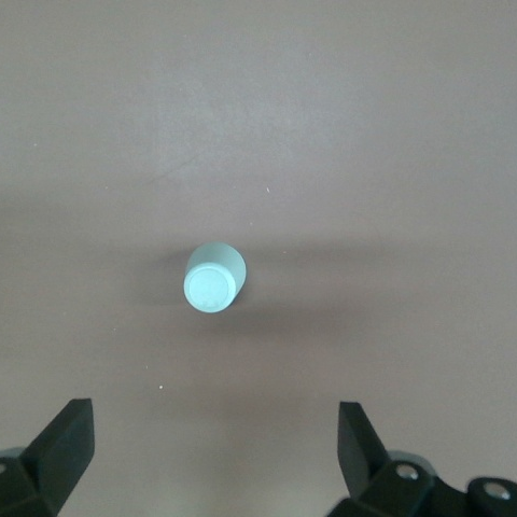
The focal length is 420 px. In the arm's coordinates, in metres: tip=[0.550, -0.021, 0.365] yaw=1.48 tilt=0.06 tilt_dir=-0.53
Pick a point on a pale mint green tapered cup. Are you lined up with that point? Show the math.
Pale mint green tapered cup: pixel (215, 278)
Spot straight below the gripper: (243, 259)
Gap right in the picture ≈ -0.028 m
Gap up in the picture ≈ -0.007 m
Picture right, in the arm's axes = (cos(yaw), sin(yaw)) = (cos(1.48), sin(1.48)) = (0.091, 0.996)
Picture up, in the arm's axes = (-sin(yaw), cos(yaw)) = (-0.996, 0.091)
Move = gap right × picture right + gap up × picture up = -0.028 × (0.091, 0.996) + (-0.007) × (-0.996, 0.091) = (0.004, -0.029) m
Target = tip + move = (0.550, -0.021) + (0.004, -0.029) = (0.554, -0.050) m
Length of the move = √(0.004² + (-0.029)²) = 0.029 m
Lined up (within 0.02 m)? 0.029 ≥ 0.02, so no
